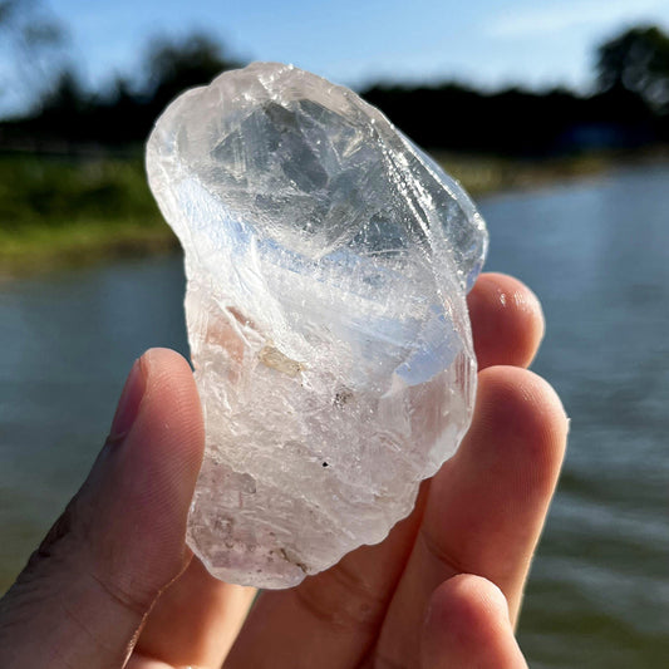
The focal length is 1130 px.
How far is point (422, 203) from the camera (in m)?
0.154
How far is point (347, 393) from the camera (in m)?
0.148
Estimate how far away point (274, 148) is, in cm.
15.4
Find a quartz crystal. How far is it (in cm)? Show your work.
Position in the image: (313, 315)
Opposite edges: (298, 70), (328, 564)
Size in the image = sqrt((328 - 298)^2 + (564 - 70)^2) = 495 px
Real size: about 6.6 cm
Depth = focal length * real size / size in the image = 1130 * 6.6 / 495 = 15.1 cm
